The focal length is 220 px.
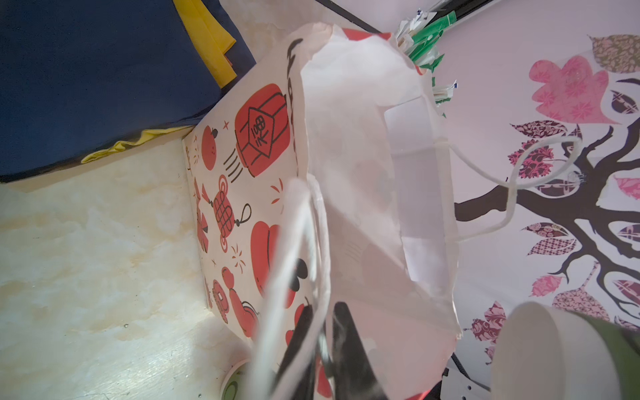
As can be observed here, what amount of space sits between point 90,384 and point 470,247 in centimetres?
78.7

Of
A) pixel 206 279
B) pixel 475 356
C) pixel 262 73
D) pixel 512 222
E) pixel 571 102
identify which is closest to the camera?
pixel 262 73

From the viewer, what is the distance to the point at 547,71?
50.1 cm

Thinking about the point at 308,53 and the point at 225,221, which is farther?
the point at 225,221

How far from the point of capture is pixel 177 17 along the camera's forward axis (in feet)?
0.817

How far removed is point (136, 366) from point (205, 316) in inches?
2.88

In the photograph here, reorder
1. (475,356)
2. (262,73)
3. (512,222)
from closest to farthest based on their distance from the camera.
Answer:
(262,73)
(512,222)
(475,356)

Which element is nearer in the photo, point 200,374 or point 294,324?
point 294,324

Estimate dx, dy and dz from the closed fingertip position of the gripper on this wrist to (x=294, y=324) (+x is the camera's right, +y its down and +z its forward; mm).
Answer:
(-15, 18, 28)

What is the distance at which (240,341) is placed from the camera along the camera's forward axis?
31.5 cm

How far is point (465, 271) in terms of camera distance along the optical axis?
2.191 feet

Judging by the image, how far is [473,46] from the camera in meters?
0.596

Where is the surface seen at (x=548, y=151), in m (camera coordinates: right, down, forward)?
(0.518, -0.083, 0.513)

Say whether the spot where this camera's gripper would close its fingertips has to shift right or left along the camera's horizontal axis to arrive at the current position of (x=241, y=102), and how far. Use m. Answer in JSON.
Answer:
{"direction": "left", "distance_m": 0.059}

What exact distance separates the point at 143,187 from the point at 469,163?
72.2 cm

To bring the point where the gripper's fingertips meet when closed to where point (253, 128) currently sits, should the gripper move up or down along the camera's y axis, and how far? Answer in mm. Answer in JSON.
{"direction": "up", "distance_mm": 90}

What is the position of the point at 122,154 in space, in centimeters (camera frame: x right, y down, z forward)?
(-21.8, -3.6, 24.2)

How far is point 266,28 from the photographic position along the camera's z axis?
37.8 cm

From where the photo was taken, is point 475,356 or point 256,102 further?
point 475,356

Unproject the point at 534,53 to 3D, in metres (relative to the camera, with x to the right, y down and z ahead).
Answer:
(0.485, -0.295, 0.513)

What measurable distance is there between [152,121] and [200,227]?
113 mm

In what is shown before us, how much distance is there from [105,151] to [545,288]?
2.781ft

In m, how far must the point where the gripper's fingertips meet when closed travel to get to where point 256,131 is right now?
0.114

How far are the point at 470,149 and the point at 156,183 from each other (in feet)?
2.346

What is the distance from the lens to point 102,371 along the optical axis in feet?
0.735

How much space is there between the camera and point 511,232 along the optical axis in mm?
579

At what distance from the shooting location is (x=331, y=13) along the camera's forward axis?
49.7 centimetres
